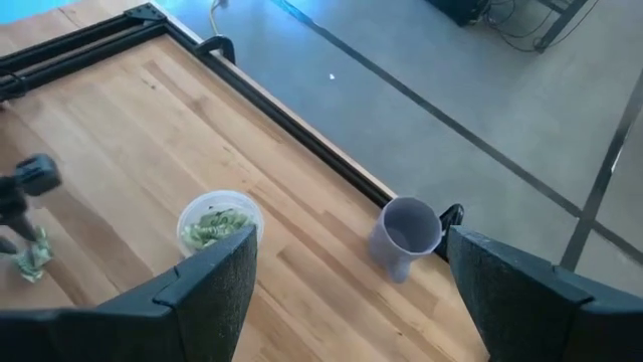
As seen by the hand camera, should the hand move up or down to line up on the cup @ column 405, row 237?
Answer:
Down.
Would the gripper still be short of the cup @ column 405, row 237 after advancing 20 cm in the direction it points?
Answer:
Yes.
What lateral offset separates the cup @ column 405, row 237 from the gripper's fingertips? [centimeters]
Answer:
11.0 cm to the right.
